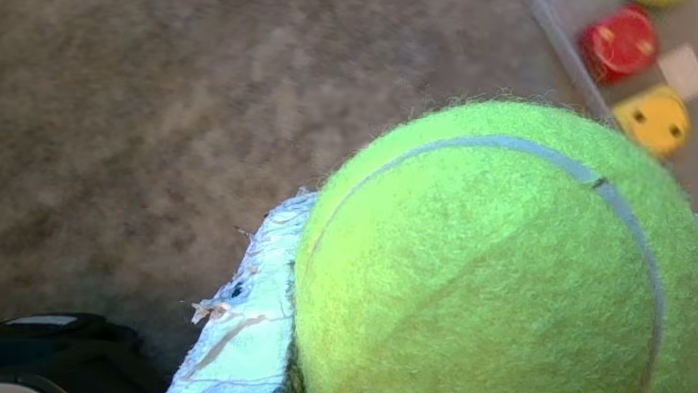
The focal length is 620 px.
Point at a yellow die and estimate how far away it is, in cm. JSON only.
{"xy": [653, 120], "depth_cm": 48.0}
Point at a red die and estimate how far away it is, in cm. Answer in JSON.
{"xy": [619, 43], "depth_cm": 47.0}
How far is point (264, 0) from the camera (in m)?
0.53
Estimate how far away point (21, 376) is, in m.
0.33
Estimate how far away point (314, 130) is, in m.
0.54
